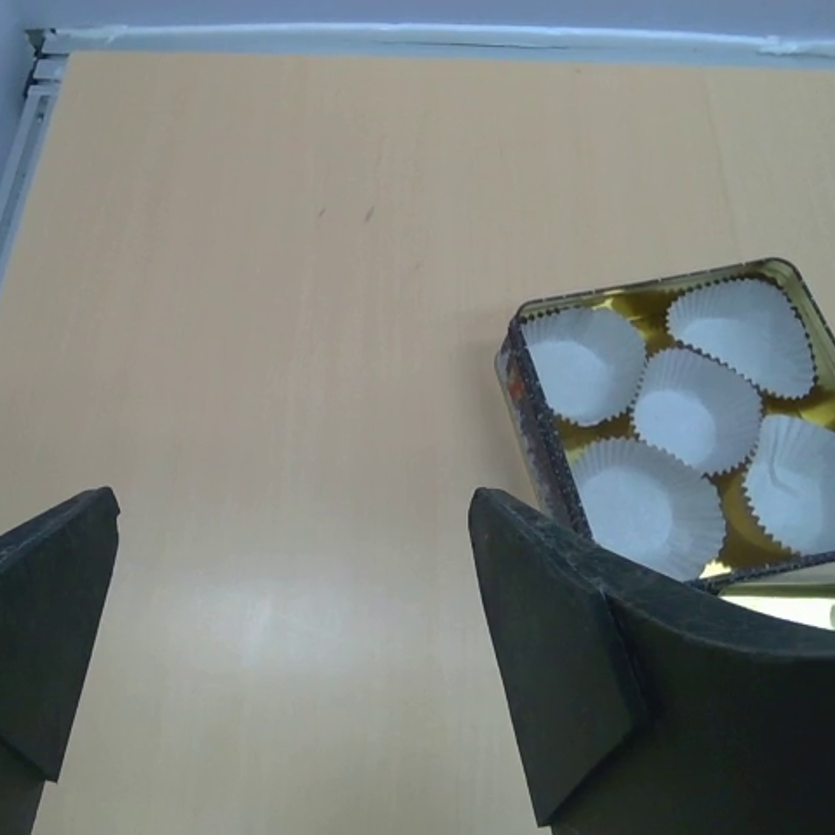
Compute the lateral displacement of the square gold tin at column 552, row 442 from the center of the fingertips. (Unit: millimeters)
130 right
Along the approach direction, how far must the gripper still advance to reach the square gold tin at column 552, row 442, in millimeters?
139
